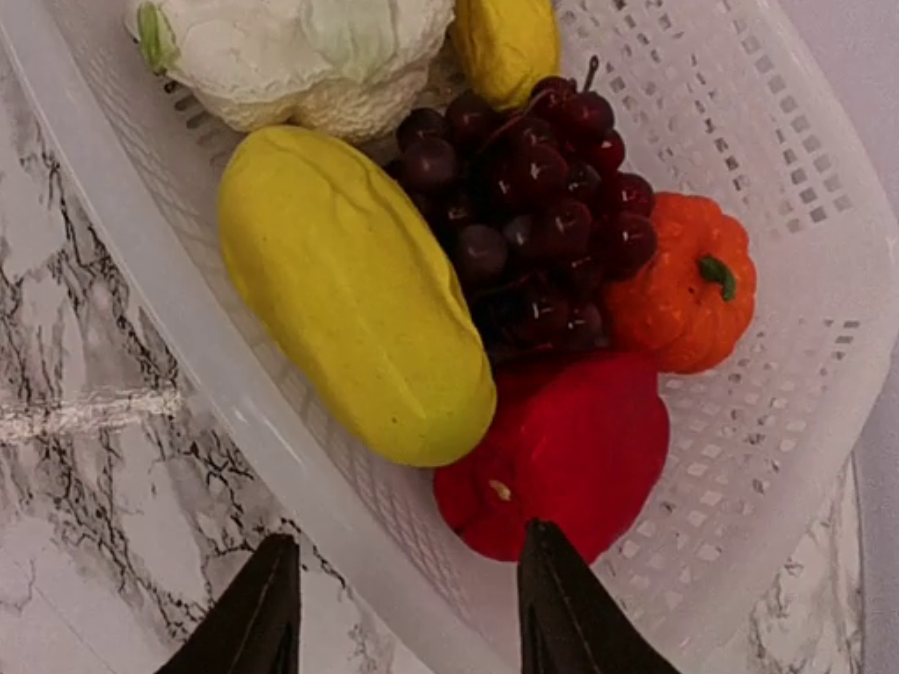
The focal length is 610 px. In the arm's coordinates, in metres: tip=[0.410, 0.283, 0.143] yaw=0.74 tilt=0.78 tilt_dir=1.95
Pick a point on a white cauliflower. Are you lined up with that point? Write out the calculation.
White cauliflower: pixel (296, 2)
Spot straight below the gripper: (357, 529)
Offset right in the image ≈ -0.015 m
Offset up in the image ≈ 0.144 m
Image right, in the arm's axes = (cos(yaw), sin(yaw)) = (cos(0.74), sin(0.74)) = (0.738, 0.674)
Image up, in the arm's axes = (-sin(yaw), cos(yaw)) = (-0.674, 0.738)
Move = offset right × image right + offset up × image up = -0.015 × (0.738, 0.674) + 0.144 × (-0.674, 0.738) = (-0.108, 0.096) m
Target = tip + move = (0.410, 0.283) + (-0.108, 0.096) = (0.302, 0.379) m
Length of the move = √((-0.108)² + 0.096²) = 0.144 m
Lined up (within 0.02 m)? 0.144 ≥ 0.02, so no
